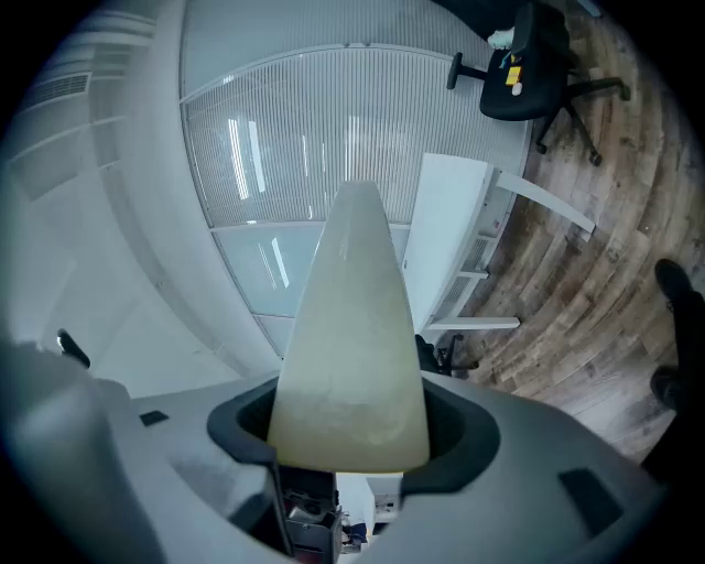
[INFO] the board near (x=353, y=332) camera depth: 8.9 centimeters.
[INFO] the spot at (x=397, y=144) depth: 72.7 centimeters.
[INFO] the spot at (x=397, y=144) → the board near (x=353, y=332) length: 102.4 centimeters.
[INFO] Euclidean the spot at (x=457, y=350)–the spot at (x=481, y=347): 37.9 centimeters.
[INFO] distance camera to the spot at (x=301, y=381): 7.0 centimeters.
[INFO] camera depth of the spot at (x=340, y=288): 10.6 centimeters.
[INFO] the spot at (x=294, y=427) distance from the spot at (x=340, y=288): 7.9 centimeters.
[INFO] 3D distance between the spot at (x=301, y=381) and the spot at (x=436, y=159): 86.2 centimeters.
